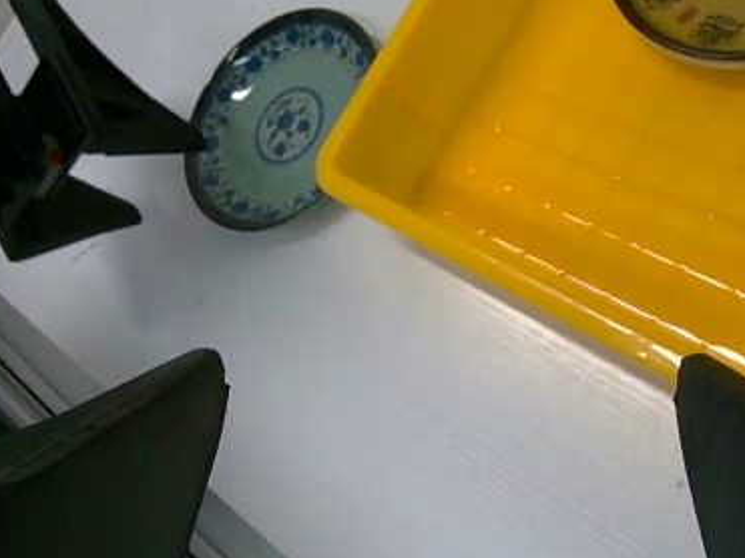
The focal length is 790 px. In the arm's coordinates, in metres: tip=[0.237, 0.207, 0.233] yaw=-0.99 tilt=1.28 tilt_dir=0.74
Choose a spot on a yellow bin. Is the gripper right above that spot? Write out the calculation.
Yellow bin: pixel (681, 207)
Where the gripper would land: (701, 482)
Offset right in the picture ≈ 0.002 m
Offset up in the picture ≈ 0.124 m
Picture right, in the arm's axes = (cos(yaw), sin(yaw)) = (cos(-0.99), sin(-0.99)) = (0.549, -0.836)
Picture up, in the arm's axes = (-sin(yaw), cos(yaw)) = (0.836, 0.549)
Move = offset right × picture right + offset up × picture up = 0.002 × (0.549, -0.836) + 0.124 × (0.836, 0.549) = (0.105, 0.066) m
Goal = tip + move = (0.237, 0.207) + (0.105, 0.066) = (0.342, 0.273) m
Distance to move = √(0.105² + 0.066²) = 0.124 m
Lined up (within 0.02 m)? 0.124 ≥ 0.02, so no
